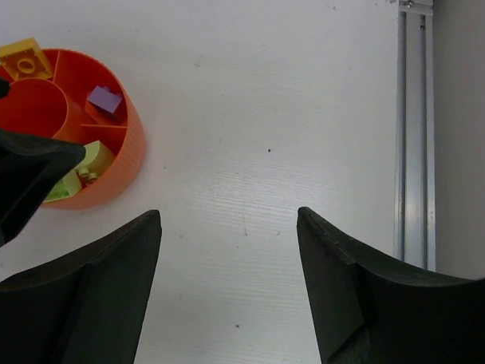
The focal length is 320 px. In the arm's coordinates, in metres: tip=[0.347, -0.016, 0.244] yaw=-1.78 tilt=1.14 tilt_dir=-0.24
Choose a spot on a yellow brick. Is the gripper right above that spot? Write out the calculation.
Yellow brick: at (23, 58)
Going straight down, the gripper lands at: (223, 242)
Gap right in the picture ≈ -0.181 m
Gap up in the picture ≈ 0.154 m
Picture right, in the arm's axes = (cos(yaw), sin(yaw)) = (cos(-1.78), sin(-1.78)) = (-0.208, -0.978)
Picture up, in the arm's axes = (-sin(yaw), cos(yaw)) = (0.978, -0.208)
Move = gap right × picture right + gap up × picture up = -0.181 × (-0.208, -0.978) + 0.154 × (0.978, -0.208) = (0.188, 0.145) m
Target = tip + move = (0.347, -0.016) + (0.188, 0.145) = (0.535, 0.129) m
Length of the move = √(0.188² + 0.145²) = 0.237 m
Lined up (within 0.02 m)? 0.237 ≥ 0.02, so no
